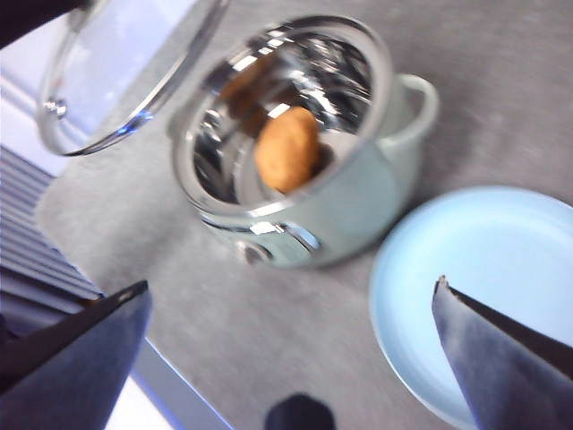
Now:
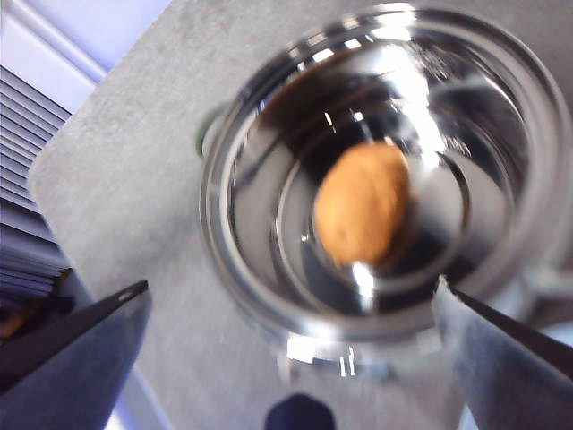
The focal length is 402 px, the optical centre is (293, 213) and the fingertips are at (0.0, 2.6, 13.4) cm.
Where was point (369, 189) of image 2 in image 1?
[287, 133]
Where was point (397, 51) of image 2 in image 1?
[294, 53]
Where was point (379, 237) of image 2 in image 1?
[299, 165]
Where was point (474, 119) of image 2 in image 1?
[353, 87]
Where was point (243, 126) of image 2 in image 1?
[202, 106]
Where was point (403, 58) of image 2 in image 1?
[299, 58]
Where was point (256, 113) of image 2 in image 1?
[211, 96]
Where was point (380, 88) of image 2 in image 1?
[293, 83]
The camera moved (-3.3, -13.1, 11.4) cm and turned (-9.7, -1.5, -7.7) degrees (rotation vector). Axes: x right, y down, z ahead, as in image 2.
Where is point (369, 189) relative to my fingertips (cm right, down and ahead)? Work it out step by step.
In image 1: (287, 133)
Lens distortion: small
With the camera's turn undone = (287, 133) rotated by (9.7, 1.5, 7.7) degrees = (314, 60)
Disparity in y = 60 - 189 = -129 px
Pixels from centre = 60 - 213 = -153 px
Depth = (focal length × move down - pixels from centre × move ahead) / disparity = (402 × (-13.1) - (-153) × 11.4) / (-129) = (-5266.2 - (-1744.2)) / (-129) = -3522 / (-129) = 27.3 cm
Right of the camera = (x - centre x) × depth / focal length = (369 - 293) × 27.3 / 402 = 5.2 cm
Down from the camera = (y - centre y) × depth / focal length = (189 - 213) × 27.3 / 402 = -1.6 cm
Offset = (right, down, depth) - fingertips = (5.2, -1.6, 27.3) - (0.0, 2.6, 13.4) = (5.2, -4.2, 13.9) cm
If I closed now, would that point be between the fingertips? no
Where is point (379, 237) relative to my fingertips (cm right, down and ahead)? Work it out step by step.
In image 1: (299, 165)
Lens distortion: small
With the camera's turn undone = (299, 165) rotated by (9.7, 1.5, 7.7) degrees = (321, 96)
Disparity in y = 96 - 237 = -141 px
Pixels from centre = 96 - 213 = -117 px
Depth = (focal length × move down - pixels from centre × move ahead) / disparity = (402 × (-13.1) - (-117) × 11.4) / (-141) = (-5266.2 - (-1333.8)) / (-141) = -3932.4 / (-141) = 27.9 cm
Right of the camera = (x - centre x) × depth / focal length = (379 - 293) × 27.9 / 402 = 6.0 cm
Down from the camera = (y - centre y) × depth / focal length = (237 - 213) × 27.9 / 402 = 1.7 cm
Offset = (right, down, depth) - fingertips = (6.0, 1.7, 27.9) - (0.0, 2.6, 13.4) = (6.0, -0.9, 14.5) cm
If I closed now, would that point be between the fingertips? no
